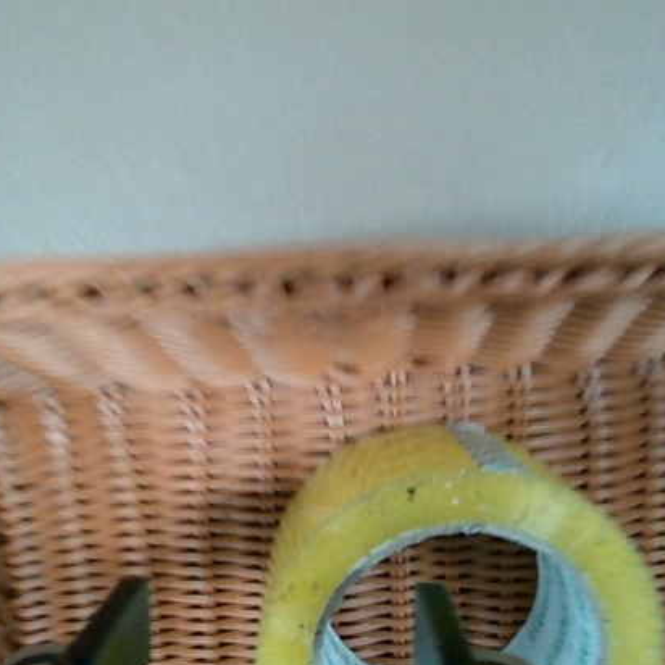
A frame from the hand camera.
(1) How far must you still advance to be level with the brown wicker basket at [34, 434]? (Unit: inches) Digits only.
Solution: 1.9
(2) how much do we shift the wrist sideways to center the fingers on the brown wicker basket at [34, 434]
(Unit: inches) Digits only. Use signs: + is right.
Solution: -3.4
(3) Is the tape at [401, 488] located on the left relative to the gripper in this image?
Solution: No.
